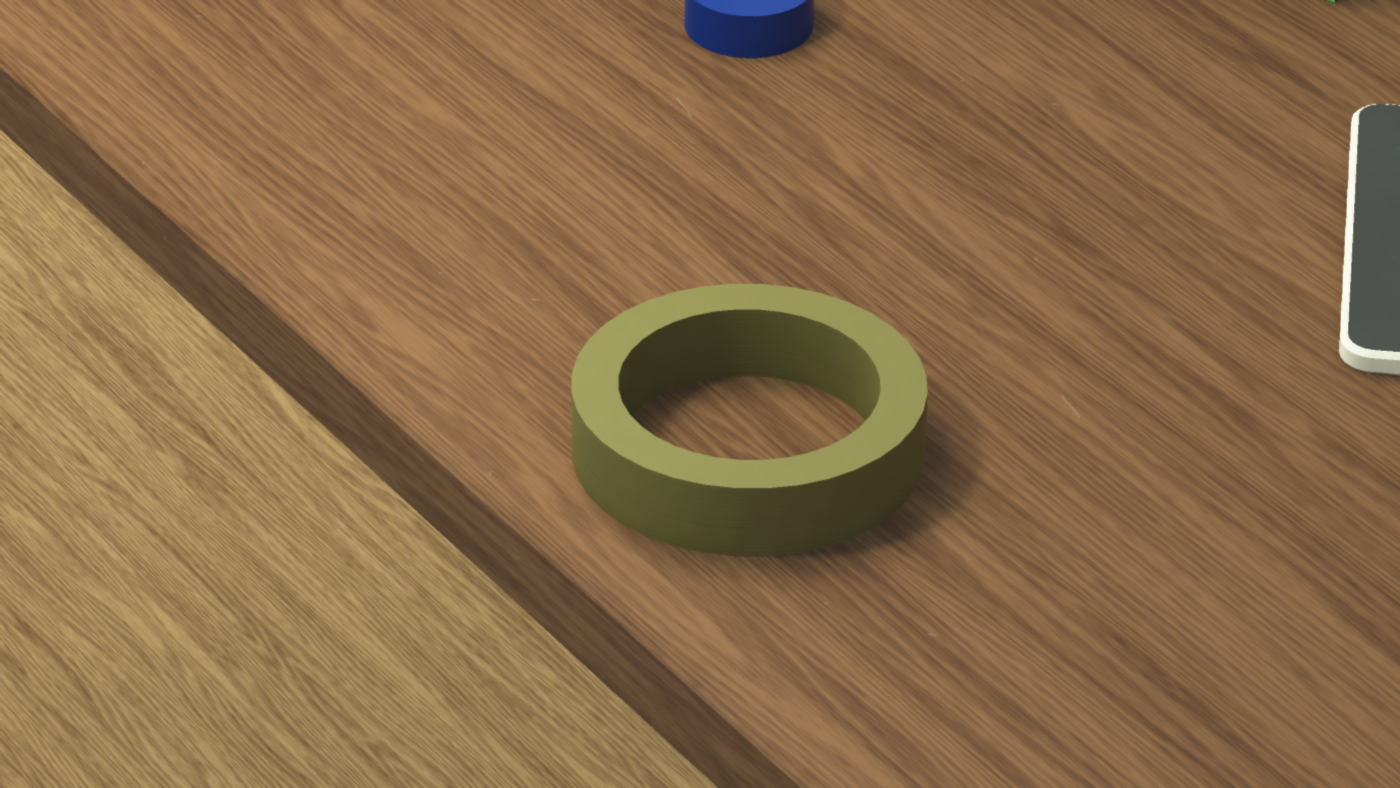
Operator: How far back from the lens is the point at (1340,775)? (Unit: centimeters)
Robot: 142
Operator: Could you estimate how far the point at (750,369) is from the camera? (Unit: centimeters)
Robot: 157
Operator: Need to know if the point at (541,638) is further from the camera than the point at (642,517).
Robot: yes
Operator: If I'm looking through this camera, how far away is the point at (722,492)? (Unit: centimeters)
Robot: 149
